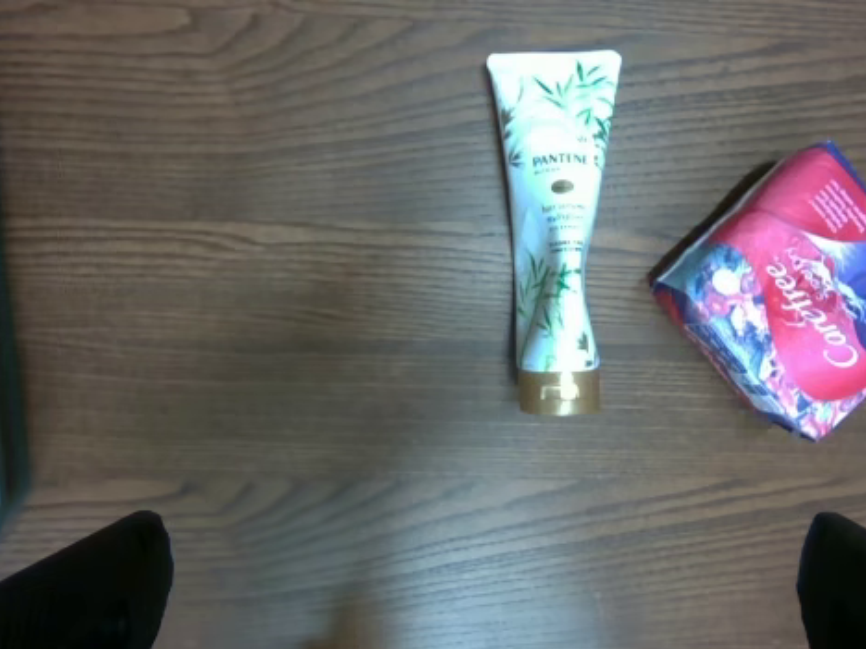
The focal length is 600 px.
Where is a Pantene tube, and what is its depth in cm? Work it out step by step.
Pixel: (552, 85)
Opposite edges: (554, 55), (561, 415)
Apparent span = √((561 − 554)² + (415 − 55)²) = 360 px
Real span ≈ 20.9 cm
Depth = focal length × real span ÷ apparent span = 600 × 20.9 ÷ 360 = 34.8 cm
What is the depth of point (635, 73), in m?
0.37
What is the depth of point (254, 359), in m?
0.37
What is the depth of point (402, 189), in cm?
36.8
